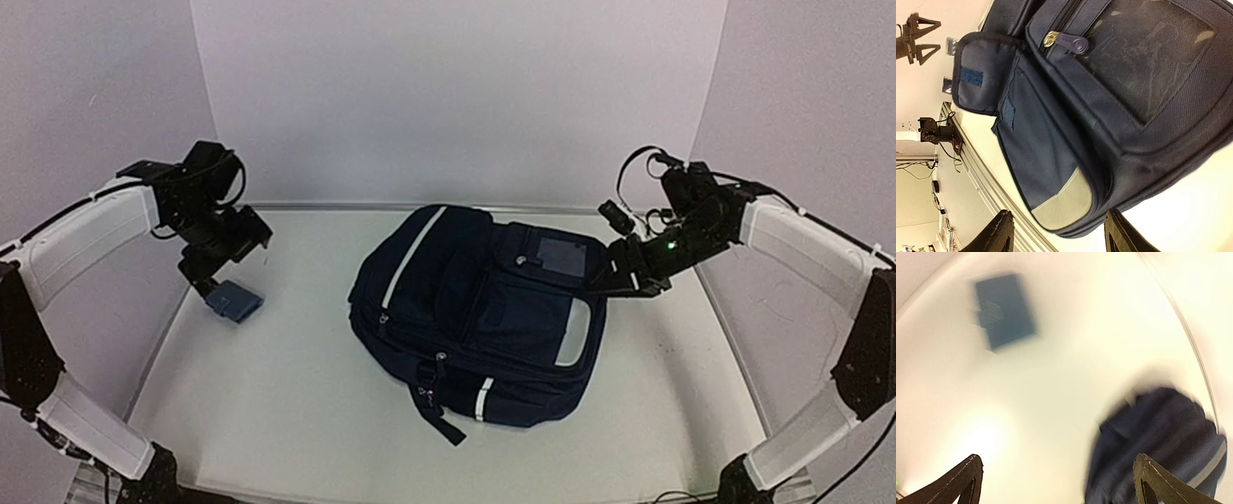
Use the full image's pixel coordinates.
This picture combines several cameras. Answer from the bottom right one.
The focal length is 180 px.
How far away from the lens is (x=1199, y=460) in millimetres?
209

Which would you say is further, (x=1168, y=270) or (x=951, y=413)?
(x=1168, y=270)

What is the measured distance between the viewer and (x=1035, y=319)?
0.848 ft

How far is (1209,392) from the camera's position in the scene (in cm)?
47.5

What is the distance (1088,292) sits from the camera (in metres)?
0.284

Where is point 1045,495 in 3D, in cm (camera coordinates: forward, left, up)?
(28.9, 2.8, -23.3)

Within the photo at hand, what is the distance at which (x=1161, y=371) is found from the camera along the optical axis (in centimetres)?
35.8

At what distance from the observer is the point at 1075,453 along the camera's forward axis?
301 mm

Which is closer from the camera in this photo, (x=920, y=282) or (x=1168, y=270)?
(x=920, y=282)

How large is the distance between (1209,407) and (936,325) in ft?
2.586

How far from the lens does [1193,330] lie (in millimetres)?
410

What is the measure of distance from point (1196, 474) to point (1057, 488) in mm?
252

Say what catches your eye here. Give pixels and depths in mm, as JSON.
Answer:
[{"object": "bag", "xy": [1164, 441], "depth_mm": 246}]

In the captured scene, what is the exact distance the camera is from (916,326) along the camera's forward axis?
0.649ft

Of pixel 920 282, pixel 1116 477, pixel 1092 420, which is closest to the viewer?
pixel 920 282

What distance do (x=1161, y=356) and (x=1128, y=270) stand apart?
0.200 meters

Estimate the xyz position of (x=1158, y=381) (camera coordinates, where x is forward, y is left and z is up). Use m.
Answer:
(0.358, -0.220, -0.015)

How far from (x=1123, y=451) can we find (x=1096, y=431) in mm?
63
